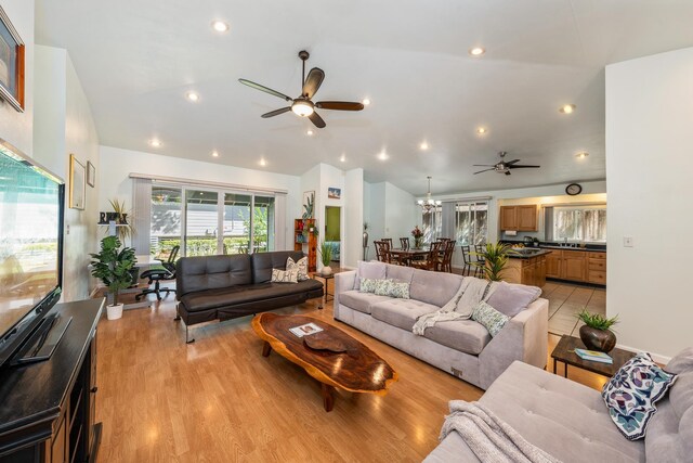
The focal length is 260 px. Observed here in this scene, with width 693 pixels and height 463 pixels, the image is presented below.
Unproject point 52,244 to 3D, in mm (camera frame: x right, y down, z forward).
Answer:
(-1655, 73, 1472)

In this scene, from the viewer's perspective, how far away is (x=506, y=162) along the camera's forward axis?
549cm

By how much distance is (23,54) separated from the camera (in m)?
1.59

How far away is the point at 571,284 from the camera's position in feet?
20.5

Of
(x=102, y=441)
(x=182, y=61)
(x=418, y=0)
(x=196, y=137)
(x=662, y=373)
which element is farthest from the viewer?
(x=196, y=137)

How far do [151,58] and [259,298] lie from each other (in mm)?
3189

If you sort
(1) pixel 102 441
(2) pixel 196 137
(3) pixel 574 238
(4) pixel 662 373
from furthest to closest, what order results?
(3) pixel 574 238
(2) pixel 196 137
(1) pixel 102 441
(4) pixel 662 373

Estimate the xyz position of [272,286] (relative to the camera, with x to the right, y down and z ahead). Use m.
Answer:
(-1.07, 0.80, 3.79)

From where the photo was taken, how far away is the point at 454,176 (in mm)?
6887

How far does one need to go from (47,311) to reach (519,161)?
672 cm

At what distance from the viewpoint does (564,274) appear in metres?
6.33

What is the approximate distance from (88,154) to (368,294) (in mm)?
4870

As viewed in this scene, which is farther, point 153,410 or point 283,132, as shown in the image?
point 283,132

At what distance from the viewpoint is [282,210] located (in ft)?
24.4

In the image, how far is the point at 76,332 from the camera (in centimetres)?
128

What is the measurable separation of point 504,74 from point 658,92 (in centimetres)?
145

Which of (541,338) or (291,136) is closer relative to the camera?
(541,338)

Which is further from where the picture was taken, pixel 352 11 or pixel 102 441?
pixel 352 11

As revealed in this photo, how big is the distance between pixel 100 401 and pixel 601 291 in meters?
8.08

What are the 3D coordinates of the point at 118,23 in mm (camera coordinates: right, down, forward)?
(-2309, -2106, 2648)

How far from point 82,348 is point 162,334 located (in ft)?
8.11

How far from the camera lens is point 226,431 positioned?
177 cm

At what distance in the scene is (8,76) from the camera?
144cm
